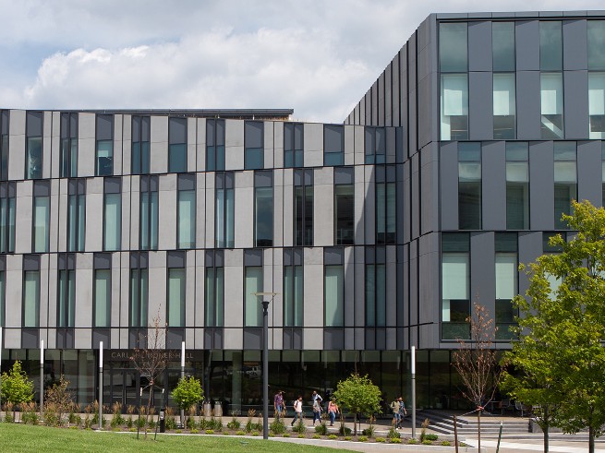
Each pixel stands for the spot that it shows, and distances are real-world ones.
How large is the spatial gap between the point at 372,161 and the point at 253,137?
5953 mm

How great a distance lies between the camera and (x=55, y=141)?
5687 cm

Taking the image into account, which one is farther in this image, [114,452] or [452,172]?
[452,172]

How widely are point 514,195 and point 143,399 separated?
2137cm

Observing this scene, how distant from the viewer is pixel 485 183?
4653 cm

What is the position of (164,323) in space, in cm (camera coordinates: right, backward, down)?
(-679, -5493, 478)

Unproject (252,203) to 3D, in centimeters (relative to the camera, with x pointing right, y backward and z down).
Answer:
(-242, -5414, -112)

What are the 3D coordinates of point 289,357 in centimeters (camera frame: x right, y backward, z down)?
(-64, -5485, 644)

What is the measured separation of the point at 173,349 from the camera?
180ft

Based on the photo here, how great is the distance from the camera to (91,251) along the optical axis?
56296 millimetres

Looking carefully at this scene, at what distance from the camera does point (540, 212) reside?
152 ft

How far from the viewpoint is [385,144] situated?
53.9 metres

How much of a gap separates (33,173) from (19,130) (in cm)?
236

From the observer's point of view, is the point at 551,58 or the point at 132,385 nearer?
the point at 551,58

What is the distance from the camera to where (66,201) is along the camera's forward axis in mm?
56727

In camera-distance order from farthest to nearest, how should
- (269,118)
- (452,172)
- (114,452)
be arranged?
(269,118), (452,172), (114,452)

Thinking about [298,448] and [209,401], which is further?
[209,401]

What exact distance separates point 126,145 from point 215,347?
11129 mm

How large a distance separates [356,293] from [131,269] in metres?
11.5

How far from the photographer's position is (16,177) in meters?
57.3

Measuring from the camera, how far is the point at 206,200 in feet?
180

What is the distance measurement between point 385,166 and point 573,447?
55.8 feet

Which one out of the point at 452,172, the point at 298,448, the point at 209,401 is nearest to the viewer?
the point at 298,448
